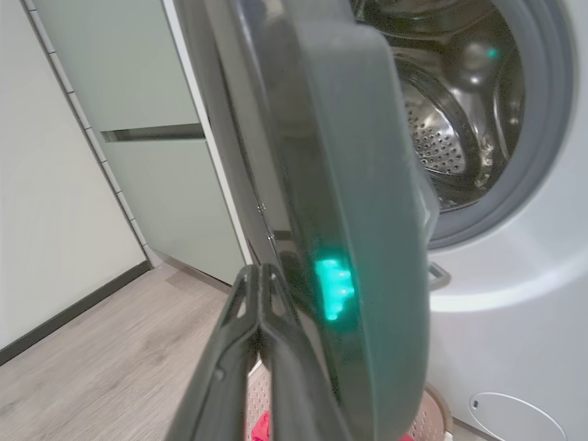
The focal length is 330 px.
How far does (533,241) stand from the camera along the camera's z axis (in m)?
0.34

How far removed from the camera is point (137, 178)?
0.91m

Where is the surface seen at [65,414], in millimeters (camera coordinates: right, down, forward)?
(-536, 454, 659)

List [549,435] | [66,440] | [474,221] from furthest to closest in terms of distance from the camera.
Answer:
[66,440] → [549,435] → [474,221]

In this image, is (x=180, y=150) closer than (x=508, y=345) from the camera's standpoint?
No

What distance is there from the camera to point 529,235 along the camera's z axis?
341mm

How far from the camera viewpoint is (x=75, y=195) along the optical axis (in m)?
0.97

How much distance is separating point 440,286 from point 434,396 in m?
0.15

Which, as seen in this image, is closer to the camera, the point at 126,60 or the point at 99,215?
the point at 126,60

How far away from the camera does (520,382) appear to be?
40.3 cm

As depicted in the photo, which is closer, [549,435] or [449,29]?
[549,435]

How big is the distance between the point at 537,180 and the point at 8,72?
3.784ft

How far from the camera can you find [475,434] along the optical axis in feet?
1.69

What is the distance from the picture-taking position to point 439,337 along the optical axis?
450 millimetres

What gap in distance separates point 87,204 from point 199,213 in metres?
0.52

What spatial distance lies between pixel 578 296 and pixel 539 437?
24.6cm

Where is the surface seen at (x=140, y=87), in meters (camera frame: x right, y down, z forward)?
(-0.319, -0.277, 0.663)

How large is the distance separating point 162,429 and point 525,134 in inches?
29.20

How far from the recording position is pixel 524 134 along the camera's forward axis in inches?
12.05

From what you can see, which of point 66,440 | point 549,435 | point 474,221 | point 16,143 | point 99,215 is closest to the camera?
point 474,221

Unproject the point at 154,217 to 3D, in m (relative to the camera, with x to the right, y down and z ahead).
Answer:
(-0.434, -0.009, 0.975)

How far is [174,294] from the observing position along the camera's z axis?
101.7 cm

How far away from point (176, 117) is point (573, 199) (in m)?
0.60
